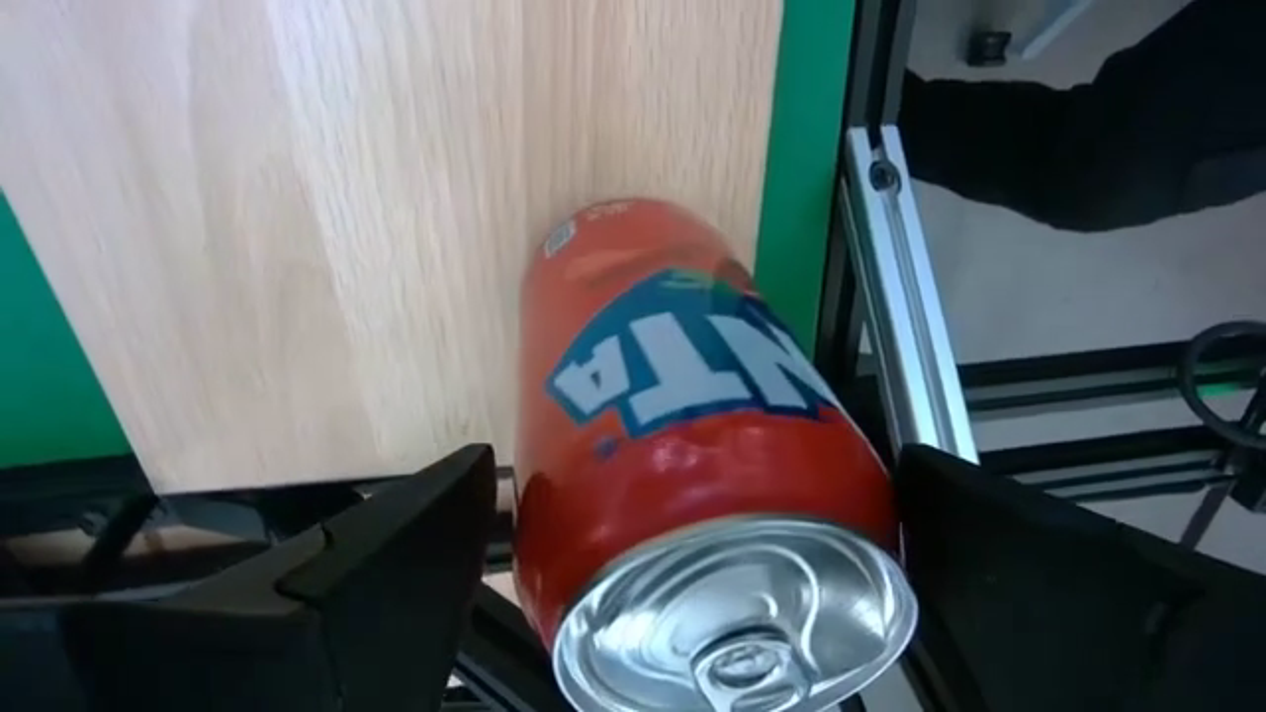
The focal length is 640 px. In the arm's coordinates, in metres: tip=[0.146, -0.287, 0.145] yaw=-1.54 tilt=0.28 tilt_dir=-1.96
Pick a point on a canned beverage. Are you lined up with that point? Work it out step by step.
Canned beverage: pixel (719, 600)
Spot straight below the gripper: (698, 474)
Error right in the image ≈ -0.005 m (measured parallel to the ground, though from here the point appears right of the landing spot)
Error up in the image ≈ -0.004 m
Image right, in the arm's axes = (cos(yaw), sin(yaw)) = (cos(-1.54), sin(-1.54)) = (0.031, -1.000)
Image up, in the arm's axes = (-sin(yaw), cos(yaw)) = (1.000, 0.031)
Move = error right × image right + error up × image up = -0.005 × (0.031, -1.000) + (-0.004) × (1.000, 0.031) = (-0.004, 0.005) m
New position = tip + move = (0.146, -0.287) + (-0.004, 0.005) = (0.142, -0.282) m
Distance to move = √((-0.004)² + 0.005²) = 0.006 m
Lined up (within 0.02 m)? 0.006 < 0.02, so yes
